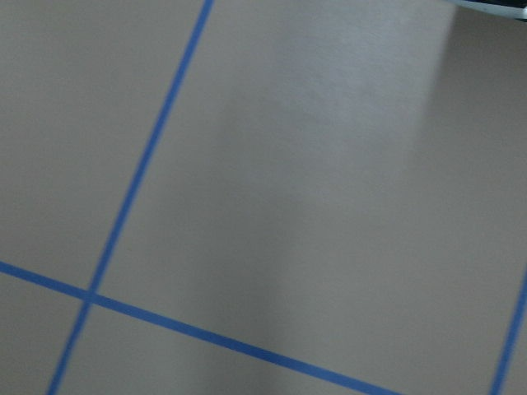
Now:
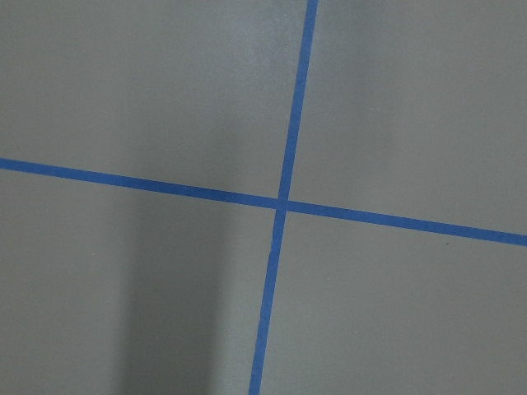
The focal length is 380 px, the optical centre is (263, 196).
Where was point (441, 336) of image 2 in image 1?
out of view
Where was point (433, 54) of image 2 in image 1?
out of view
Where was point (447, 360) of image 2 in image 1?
out of view
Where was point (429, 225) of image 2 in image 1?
out of view
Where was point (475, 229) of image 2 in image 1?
out of view
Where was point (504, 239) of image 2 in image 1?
out of view
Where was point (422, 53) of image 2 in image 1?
out of view
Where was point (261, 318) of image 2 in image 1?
out of view
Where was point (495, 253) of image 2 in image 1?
out of view
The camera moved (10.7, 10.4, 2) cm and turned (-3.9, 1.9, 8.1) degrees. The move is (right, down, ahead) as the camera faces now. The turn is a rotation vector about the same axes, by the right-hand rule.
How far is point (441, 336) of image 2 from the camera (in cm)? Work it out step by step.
Match in image 1: out of view, so can't triangulate
Depth by eye ≈ 36.1 cm
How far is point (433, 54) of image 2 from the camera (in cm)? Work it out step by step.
Match in image 1: out of view, so can't triangulate
Depth by eye ≈ 36.6 cm
